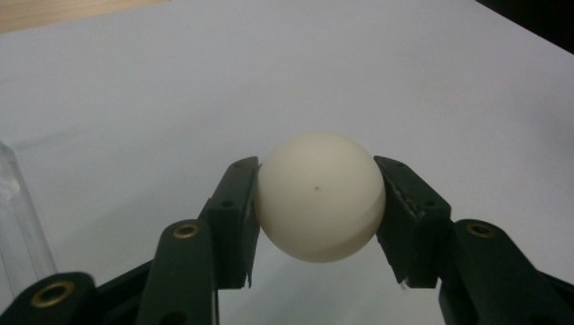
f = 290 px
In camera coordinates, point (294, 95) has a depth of 25 centimetres.
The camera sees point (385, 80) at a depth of 29 centimetres.
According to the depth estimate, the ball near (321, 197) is 7 centimetres from the camera.
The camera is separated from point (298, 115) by 24 centimetres.
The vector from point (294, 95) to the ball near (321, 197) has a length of 20 centimetres.
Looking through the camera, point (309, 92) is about 26 centimetres away.
